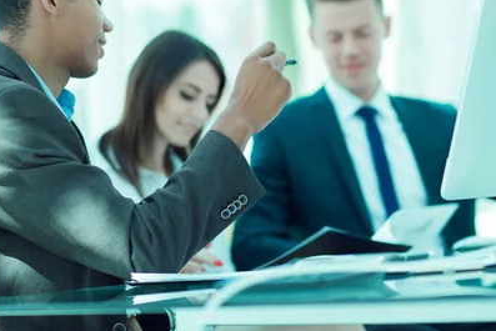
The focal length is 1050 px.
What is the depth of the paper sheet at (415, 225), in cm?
213.7
